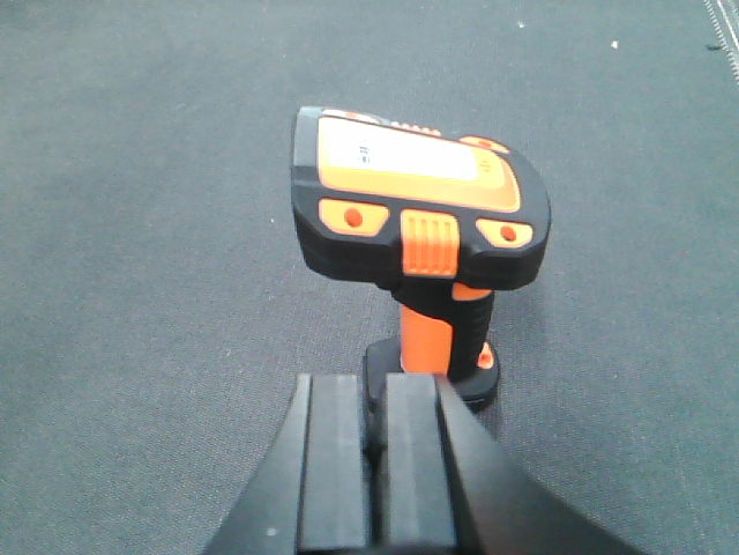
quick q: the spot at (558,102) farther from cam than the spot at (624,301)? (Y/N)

Y

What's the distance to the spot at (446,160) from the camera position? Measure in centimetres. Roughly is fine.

22

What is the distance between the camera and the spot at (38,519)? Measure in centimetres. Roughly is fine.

31

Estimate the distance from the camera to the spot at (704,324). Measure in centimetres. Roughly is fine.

36

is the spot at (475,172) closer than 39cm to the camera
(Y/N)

Y

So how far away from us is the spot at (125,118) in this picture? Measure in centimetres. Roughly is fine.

55

